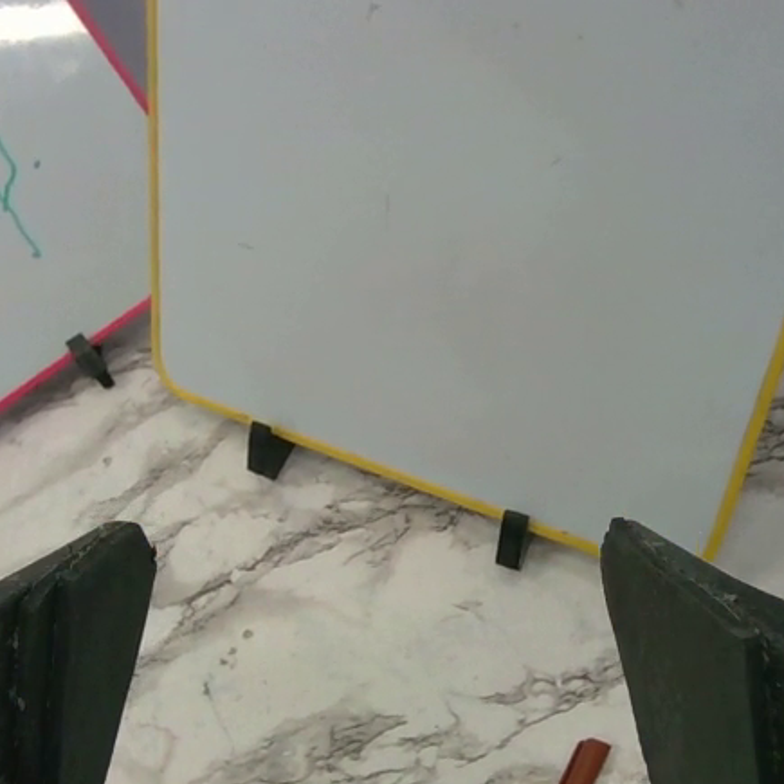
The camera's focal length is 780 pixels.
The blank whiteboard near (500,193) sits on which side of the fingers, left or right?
Right.
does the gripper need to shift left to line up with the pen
No.
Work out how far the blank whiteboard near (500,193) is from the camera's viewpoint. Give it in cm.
35.1 cm.
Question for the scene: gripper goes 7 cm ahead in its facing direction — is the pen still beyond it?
No.
